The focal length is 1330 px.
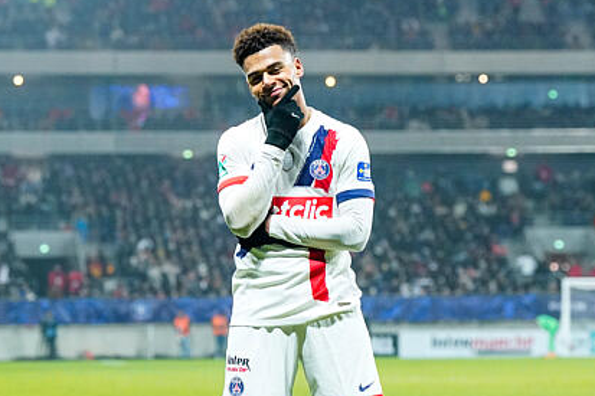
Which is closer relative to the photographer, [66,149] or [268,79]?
[268,79]

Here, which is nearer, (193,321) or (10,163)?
(193,321)

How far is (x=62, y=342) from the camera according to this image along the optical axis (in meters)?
39.9

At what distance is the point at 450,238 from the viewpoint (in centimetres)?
4756

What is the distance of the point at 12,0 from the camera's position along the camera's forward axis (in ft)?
168

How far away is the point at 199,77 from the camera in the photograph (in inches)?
1966

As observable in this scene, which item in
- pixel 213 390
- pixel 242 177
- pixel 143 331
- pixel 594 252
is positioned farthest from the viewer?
pixel 594 252

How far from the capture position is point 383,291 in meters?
44.3

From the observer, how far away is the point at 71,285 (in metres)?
43.7

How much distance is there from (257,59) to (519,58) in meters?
45.8

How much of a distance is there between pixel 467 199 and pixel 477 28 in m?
6.86

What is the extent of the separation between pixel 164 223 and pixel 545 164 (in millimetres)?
15284

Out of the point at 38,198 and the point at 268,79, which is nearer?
the point at 268,79

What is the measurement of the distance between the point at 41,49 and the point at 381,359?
18.4 metres

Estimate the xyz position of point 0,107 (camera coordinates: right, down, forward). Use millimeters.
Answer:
(-11095, -3393, 49539)

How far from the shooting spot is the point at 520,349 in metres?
40.6

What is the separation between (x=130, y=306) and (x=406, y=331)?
854cm

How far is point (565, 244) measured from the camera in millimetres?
48132

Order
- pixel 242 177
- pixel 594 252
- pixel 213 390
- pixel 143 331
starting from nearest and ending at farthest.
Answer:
pixel 242 177 < pixel 213 390 < pixel 143 331 < pixel 594 252

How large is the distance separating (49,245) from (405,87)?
15.0 metres

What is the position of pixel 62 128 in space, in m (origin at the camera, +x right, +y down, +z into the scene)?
(-8.54, -2.51, 48.23)

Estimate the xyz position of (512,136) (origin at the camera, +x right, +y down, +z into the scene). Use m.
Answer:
(7.91, -2.28, 49.36)

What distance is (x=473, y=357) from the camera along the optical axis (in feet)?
132
